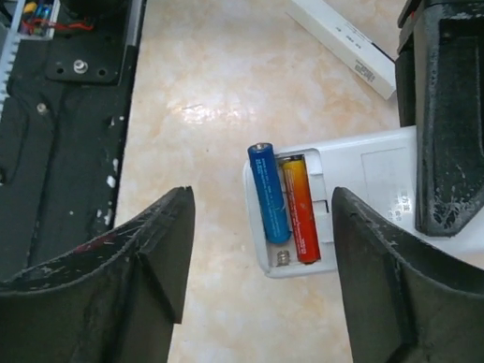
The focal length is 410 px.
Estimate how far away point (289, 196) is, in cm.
16.7
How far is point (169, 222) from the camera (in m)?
0.11
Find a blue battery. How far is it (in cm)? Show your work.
Location: (261, 152)
Opposite edges: (259, 143), (280, 244)
Size in the image = sqrt((280 - 259)^2 + (244 - 143)^2) = 103 px
Real size: about 4.2 cm
Distance from the camera = focal length * real size / size in the image = 410 * 4.2 / 103 = 16.7 cm
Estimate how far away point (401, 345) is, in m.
0.07
